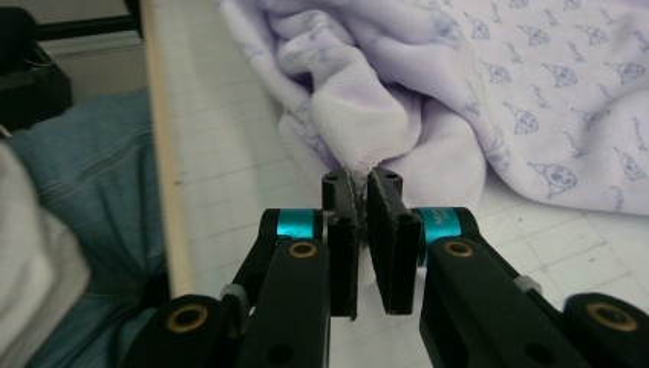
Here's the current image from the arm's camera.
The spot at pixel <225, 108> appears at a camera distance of 9.4 in.
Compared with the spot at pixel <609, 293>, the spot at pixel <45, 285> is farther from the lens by 2.2 in.
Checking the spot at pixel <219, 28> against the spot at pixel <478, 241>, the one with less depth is the spot at pixel <478, 241>.
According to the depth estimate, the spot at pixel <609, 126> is 9.7 in from the camera.
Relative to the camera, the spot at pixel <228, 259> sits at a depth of 7.2 in.
